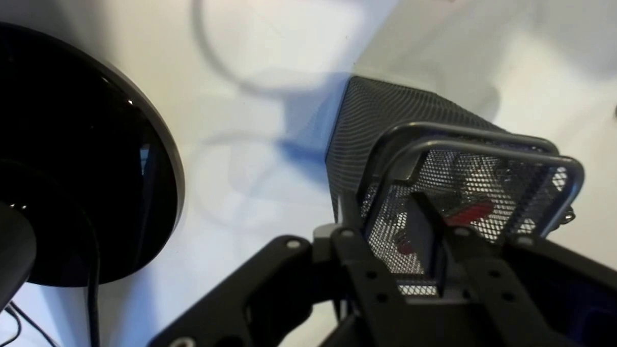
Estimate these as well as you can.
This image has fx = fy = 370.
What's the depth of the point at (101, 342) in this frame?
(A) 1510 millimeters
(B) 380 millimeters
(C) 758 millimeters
B

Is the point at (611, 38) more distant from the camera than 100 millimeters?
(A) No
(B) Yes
B

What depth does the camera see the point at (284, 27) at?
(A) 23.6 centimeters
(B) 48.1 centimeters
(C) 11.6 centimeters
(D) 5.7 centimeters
A

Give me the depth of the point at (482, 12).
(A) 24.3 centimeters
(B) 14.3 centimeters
A

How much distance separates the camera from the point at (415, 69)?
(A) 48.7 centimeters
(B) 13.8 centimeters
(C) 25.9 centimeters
C

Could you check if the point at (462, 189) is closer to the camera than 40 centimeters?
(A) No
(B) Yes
B

